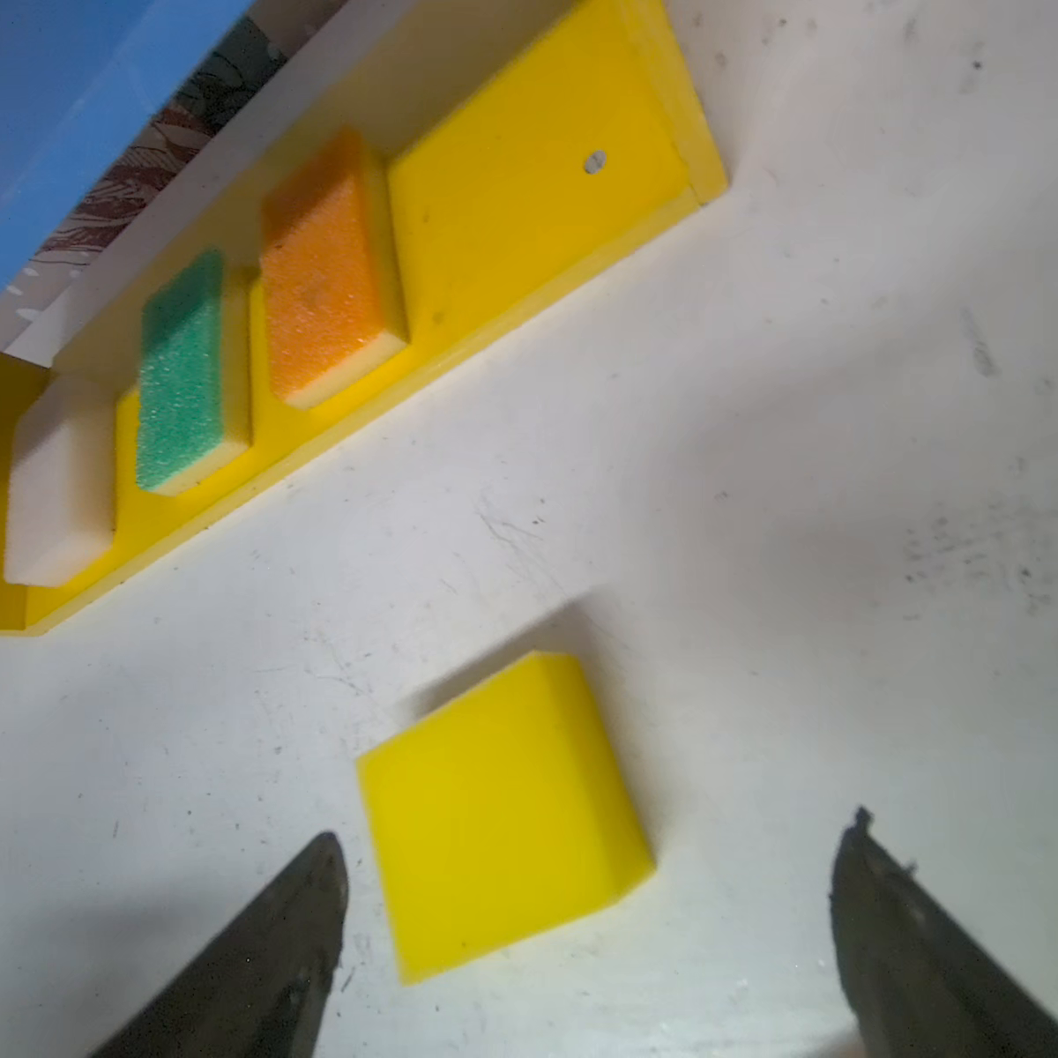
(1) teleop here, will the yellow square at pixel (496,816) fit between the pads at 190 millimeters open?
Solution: yes
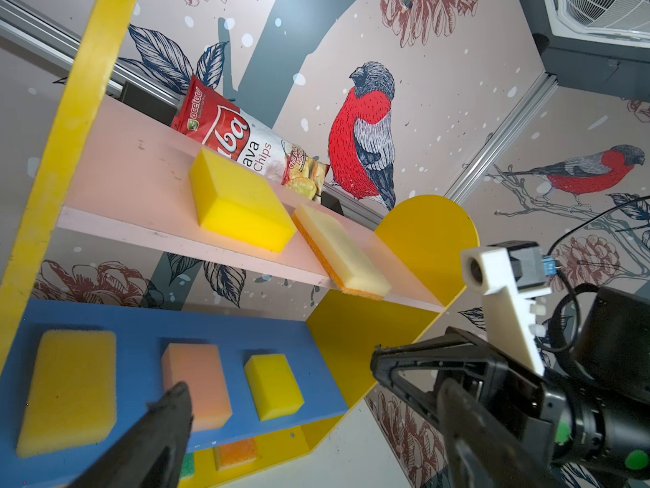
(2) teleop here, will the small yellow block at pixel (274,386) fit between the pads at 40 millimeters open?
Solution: no
